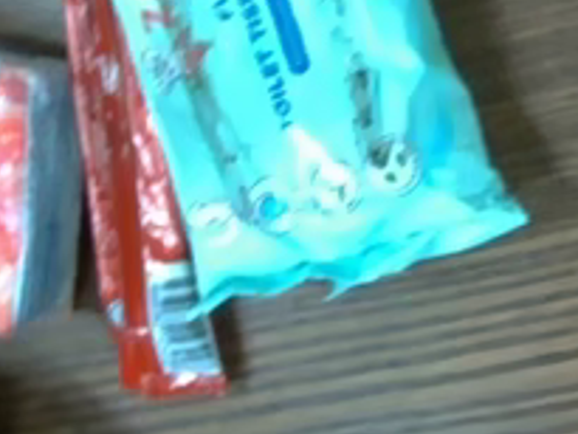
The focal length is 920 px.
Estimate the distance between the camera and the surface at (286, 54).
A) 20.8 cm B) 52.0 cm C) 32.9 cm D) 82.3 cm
A
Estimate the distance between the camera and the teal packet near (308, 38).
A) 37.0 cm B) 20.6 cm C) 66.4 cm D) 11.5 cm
B
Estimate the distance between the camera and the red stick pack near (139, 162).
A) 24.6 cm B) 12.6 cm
A
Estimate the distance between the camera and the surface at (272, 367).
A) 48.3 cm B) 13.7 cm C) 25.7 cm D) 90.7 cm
C
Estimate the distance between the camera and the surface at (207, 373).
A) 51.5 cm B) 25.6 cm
B
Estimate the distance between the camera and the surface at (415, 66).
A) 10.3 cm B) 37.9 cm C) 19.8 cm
C
